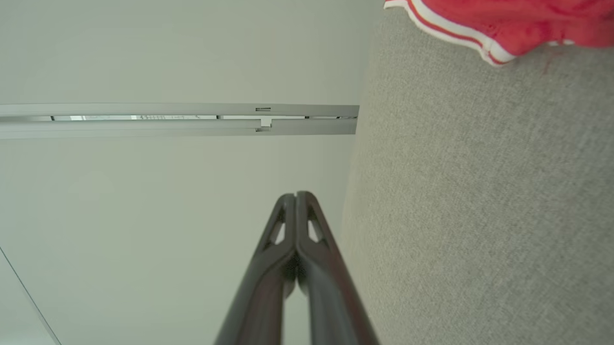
Input: The spot at x=576, y=79 is how far from the camera (cm)? Roughly is fine.
Output: 13 cm
Input: I need to know which is nearer the camera, the spot at x=30, y=161 or the spot at x=575, y=15.
Output: the spot at x=575, y=15
Input: 60 cm — is the spot at x=216, y=292 closer than that to the camera? (Y/N)
Output: N
Input: What is the distance between the spot at x=329, y=6 and the spot at x=575, y=15, measured point to point (cm)? Roughly is fine.
Output: 61 cm
Input: How much distance separates the camera from the spot at x=565, y=3 (cm)? Roughly is fine.
Output: 11 cm
Input: Any idea how far the spot at x=565, y=3 is from the spot at x=30, y=161 (cm)? Roughly is fine.
Output: 95 cm
Input: I want to know how far the spot at x=181, y=7 is from the camera. Use cm. Roughly is fine.
Output: 62 cm
